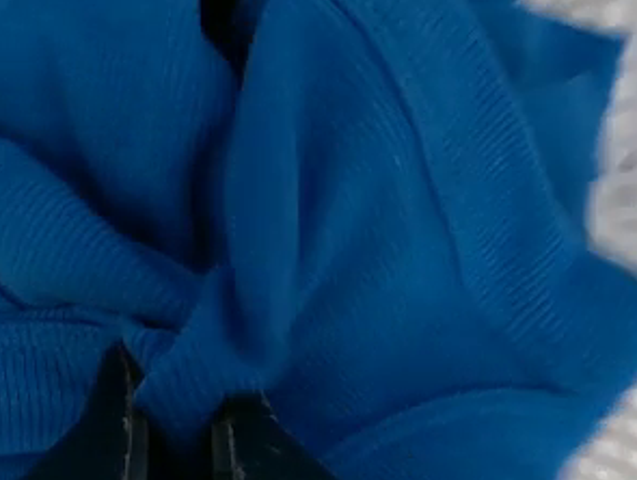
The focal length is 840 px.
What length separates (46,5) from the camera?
12.0 cm

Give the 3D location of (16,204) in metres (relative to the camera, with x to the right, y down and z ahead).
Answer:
(-0.042, -0.005, 0.112)

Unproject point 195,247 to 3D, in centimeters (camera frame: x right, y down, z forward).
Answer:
(-1.9, 0.1, 12.6)

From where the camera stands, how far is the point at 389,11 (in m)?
0.120

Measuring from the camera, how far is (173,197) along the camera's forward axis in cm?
12.2

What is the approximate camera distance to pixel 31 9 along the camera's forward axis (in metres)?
0.120

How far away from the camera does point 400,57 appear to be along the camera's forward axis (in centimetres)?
11.9

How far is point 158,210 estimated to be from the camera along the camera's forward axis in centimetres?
12.3

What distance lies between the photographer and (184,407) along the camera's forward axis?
0.349 ft

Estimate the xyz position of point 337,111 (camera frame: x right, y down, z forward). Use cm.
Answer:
(0.2, -1.8, 11.7)

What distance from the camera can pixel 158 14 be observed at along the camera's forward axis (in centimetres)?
11.8

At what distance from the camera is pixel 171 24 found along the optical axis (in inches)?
4.64
